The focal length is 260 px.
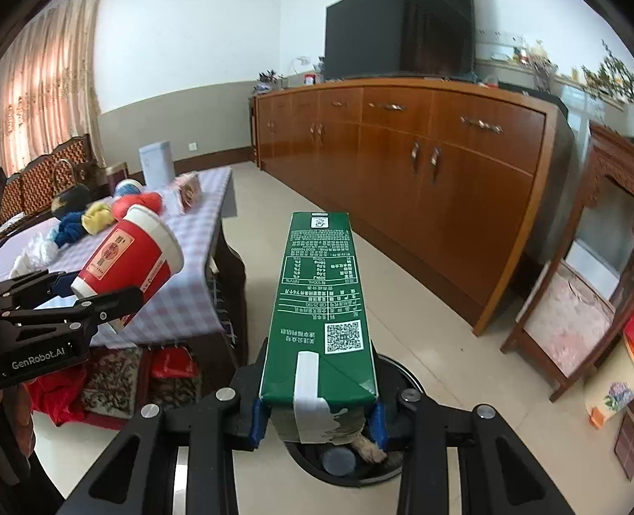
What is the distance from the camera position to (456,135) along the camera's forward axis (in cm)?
64.3

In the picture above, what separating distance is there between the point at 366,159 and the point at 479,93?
0.60 meters

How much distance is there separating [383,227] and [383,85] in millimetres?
608

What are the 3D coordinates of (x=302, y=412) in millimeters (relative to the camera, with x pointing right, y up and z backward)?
(-5, -54, -78)

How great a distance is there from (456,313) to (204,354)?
0.83 metres

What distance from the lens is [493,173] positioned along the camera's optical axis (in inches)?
22.68

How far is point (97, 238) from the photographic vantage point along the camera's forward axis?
1.208 ft

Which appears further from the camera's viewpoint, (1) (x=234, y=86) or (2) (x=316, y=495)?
(1) (x=234, y=86)

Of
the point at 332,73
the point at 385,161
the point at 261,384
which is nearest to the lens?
the point at 261,384

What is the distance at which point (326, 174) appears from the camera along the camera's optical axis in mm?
1394

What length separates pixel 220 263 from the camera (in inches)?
31.07

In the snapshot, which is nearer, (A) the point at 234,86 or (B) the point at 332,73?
(B) the point at 332,73

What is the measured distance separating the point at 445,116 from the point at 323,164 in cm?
82.7

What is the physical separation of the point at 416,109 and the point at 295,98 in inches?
39.35

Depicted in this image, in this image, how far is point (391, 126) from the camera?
86.7 cm

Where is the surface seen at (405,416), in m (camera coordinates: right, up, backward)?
(0.030, -0.053, -0.072)

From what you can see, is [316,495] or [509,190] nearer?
[316,495]

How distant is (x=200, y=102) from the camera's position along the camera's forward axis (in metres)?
2.19

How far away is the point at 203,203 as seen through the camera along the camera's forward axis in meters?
0.46

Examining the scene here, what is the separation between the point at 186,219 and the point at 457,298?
0.86 m

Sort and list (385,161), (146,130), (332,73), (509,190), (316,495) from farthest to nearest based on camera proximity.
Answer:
(146,130)
(332,73)
(385,161)
(509,190)
(316,495)

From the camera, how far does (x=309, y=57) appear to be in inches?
71.68

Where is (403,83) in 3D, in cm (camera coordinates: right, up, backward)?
(30.5, 63.3, -73.7)
